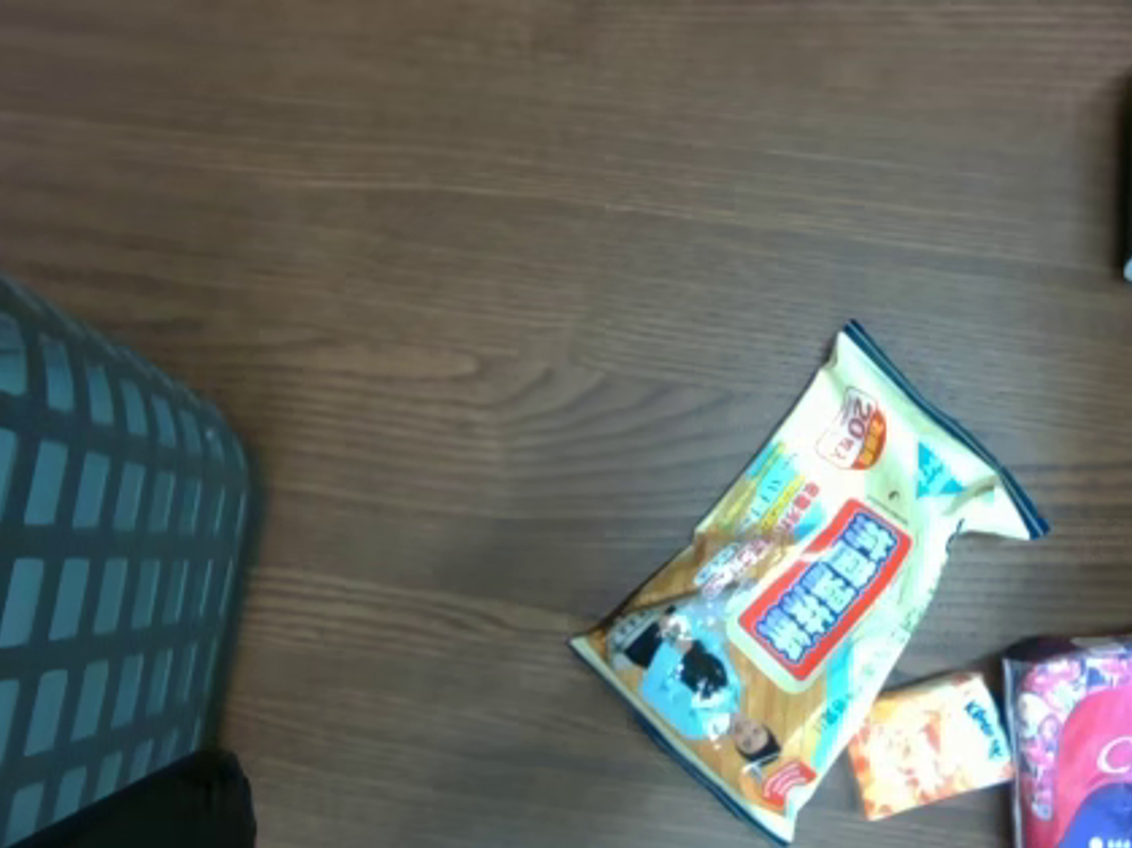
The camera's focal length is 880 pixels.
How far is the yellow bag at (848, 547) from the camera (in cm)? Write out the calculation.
Physical size ≈ 20.3 cm
Edges: (671, 751), (955, 425)
Size in the image = √((955 − 671)² + (751 − 425)²) = 432 px
Distance from the camera = focal length × physical size ÷ size in the image = 880 × 20.3 ÷ 432 = 41.4 cm
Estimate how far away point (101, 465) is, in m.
0.291
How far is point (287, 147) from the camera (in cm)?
46.7
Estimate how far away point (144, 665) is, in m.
0.345
